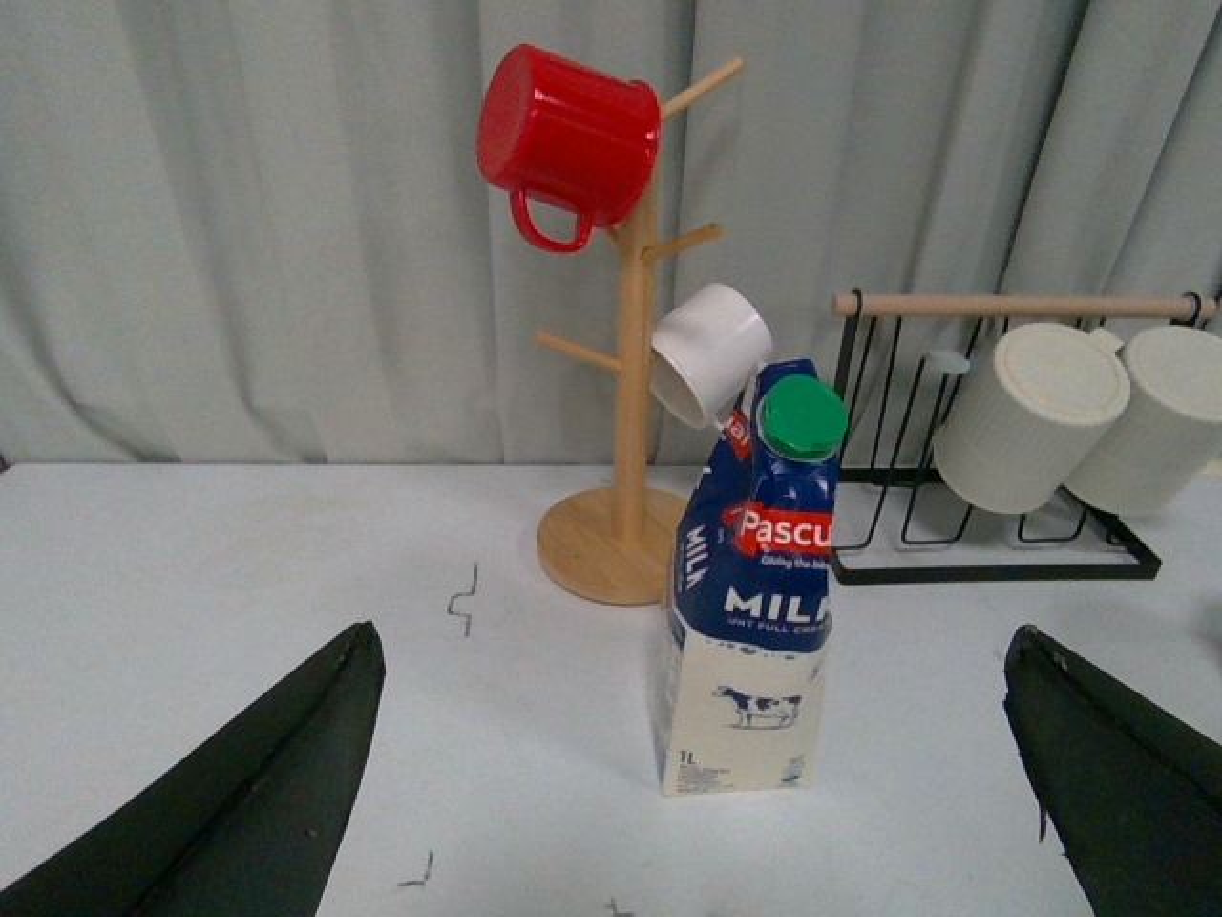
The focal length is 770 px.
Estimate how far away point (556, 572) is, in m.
0.50
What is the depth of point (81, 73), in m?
0.43
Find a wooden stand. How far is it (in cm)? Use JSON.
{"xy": [604, 539], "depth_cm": 52.7}
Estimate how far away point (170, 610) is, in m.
0.48
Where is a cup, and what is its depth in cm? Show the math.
Location: (569, 132)
Endpoints: (478, 128), (646, 182)
Apparent size = √((646 − 478)² + (182 − 128)²) = 176 px
Actual size ≈ 8.8 cm
Depth = focal length × actual size / apparent size = 770 × 8.8 / 176 = 38.5 cm
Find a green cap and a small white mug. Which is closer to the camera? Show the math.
Green cap: pixel (804, 419), depth ≈ 27.1 cm
Small white mug: pixel (1037, 402), depth ≈ 41.7 cm
Depths: 27.1 < 41.7
Closer: green cap
